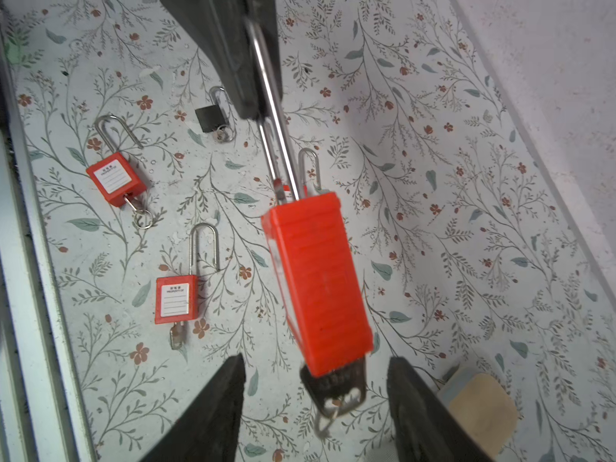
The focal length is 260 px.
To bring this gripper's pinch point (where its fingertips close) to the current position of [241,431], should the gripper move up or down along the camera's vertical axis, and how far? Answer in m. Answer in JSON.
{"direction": "down", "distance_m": 0.154}

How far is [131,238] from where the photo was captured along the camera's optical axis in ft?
1.010

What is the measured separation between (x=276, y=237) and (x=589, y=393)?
21.92 inches

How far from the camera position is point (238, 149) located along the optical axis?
351 mm

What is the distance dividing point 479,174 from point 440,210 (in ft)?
0.335

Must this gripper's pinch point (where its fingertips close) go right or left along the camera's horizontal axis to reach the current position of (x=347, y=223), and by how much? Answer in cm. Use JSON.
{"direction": "right", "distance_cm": 5.3}

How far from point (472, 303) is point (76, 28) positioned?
25.36 inches

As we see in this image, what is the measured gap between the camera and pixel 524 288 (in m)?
0.383

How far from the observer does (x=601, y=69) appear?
36.6 centimetres

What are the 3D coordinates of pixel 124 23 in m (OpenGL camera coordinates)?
(-0.253, 0.269, -0.360)

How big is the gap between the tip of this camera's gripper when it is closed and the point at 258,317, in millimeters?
231

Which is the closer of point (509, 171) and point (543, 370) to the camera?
point (543, 370)

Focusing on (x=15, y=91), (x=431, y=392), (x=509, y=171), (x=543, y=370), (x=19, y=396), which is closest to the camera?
(x=431, y=392)

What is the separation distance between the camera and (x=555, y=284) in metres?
0.394

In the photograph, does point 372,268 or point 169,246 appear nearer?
point 169,246

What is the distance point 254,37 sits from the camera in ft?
0.265

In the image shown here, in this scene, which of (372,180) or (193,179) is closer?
(193,179)

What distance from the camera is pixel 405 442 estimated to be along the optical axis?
0.265ft

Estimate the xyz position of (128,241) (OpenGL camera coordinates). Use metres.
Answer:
(-0.207, -0.011, -0.307)

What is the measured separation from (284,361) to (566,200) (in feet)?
1.805

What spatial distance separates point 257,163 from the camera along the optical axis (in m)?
0.351

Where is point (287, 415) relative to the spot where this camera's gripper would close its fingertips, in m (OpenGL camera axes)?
(-0.026, -0.146, -0.202)

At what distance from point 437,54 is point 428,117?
0.131 meters

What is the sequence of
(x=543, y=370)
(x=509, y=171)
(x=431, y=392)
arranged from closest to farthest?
(x=431, y=392) → (x=543, y=370) → (x=509, y=171)

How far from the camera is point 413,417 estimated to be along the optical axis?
7.2cm

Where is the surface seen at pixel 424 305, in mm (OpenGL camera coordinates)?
(160, -94, -352)

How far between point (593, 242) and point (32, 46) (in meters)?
0.873
